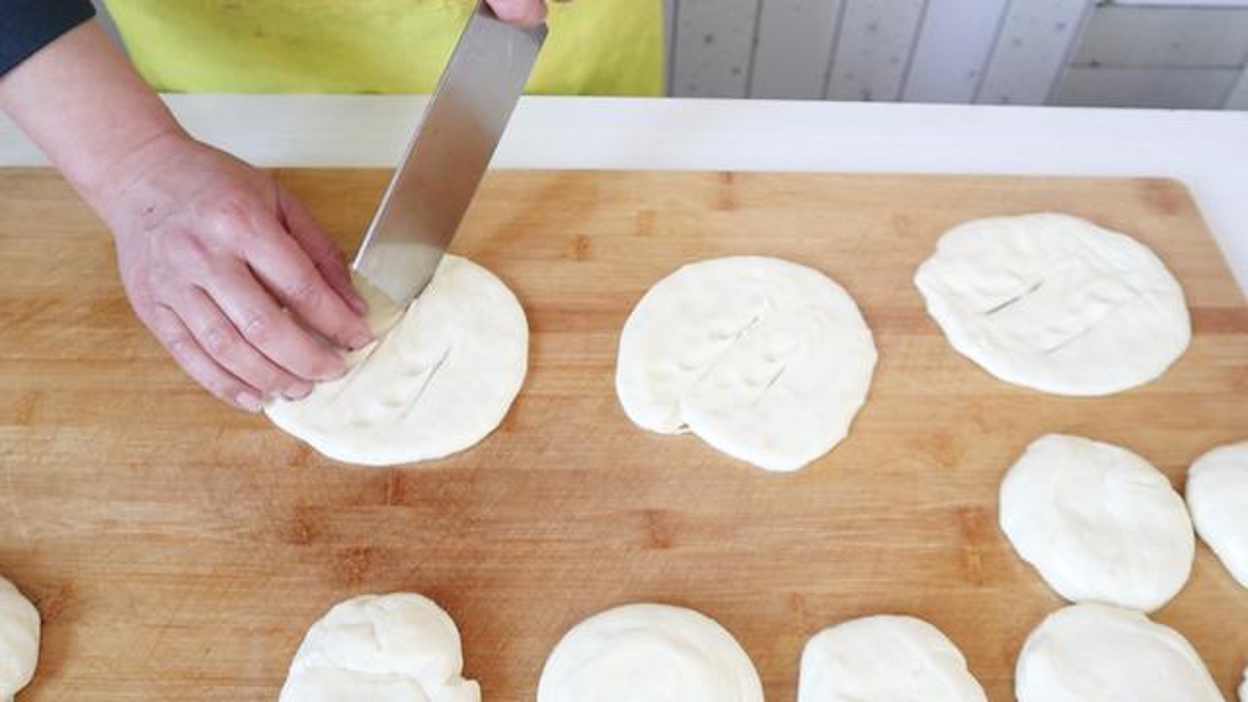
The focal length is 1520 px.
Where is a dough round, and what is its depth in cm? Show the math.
Pixel: (1055, 303)
Endpoints: (919, 270), (1190, 336)
Apparent span = √((1190 - 919)² + (336 - 270)²) = 279 px
True span ≈ 14.0 cm
Distance = focal length × true span / apparent span = 1520 × 14.0 / 279 = 76.3 cm
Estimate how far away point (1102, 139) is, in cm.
84.9
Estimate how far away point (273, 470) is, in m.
0.706
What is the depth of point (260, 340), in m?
0.679
